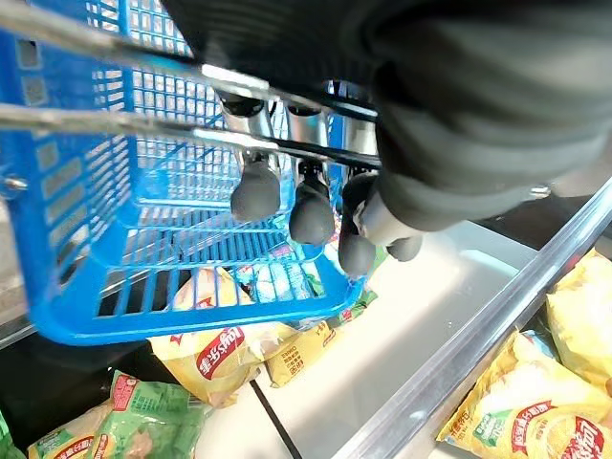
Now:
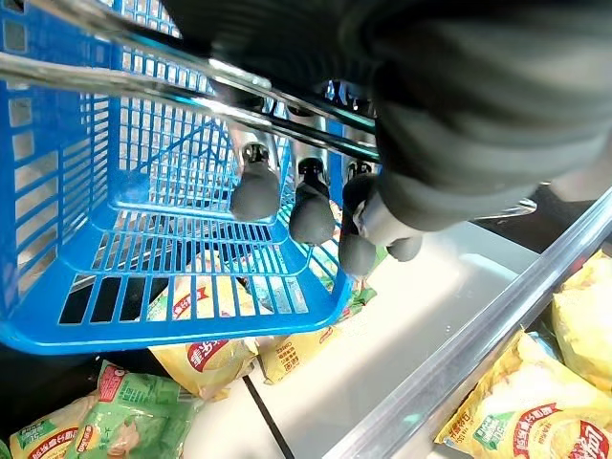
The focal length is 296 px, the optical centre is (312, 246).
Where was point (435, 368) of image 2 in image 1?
[433, 371]
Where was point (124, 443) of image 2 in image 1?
[139, 449]
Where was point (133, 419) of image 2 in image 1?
[146, 426]
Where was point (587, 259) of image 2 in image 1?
[581, 258]
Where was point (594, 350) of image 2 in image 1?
[588, 347]
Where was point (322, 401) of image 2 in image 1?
[328, 402]
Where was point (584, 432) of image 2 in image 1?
[579, 427]
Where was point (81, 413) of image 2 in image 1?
[96, 422]
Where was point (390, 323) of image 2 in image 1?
[392, 324]
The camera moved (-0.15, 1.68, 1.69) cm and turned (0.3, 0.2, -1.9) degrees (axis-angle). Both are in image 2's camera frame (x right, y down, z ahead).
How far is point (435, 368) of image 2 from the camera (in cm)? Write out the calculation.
Match in image 1: (433, 371)
Lens distortion: small
With the camera's turn undone = (433, 371) rotated by (-0.3, -0.2, 1.9) degrees = (428, 377)
Shift in y = 377 - 368 = 9 px, too small to triangulate
Depth by eye ≈ 31.9 cm
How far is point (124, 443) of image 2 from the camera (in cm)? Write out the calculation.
Match in image 1: (139, 449)
Lens distortion: small
With the camera's turn undone = (139, 449) rotated by (-0.3, -0.2, 1.9) degrees = (130, 446)
Shift in x = 130 - 124 = 6 px, too small to triangulate
Depth by eye ≈ 47.2 cm
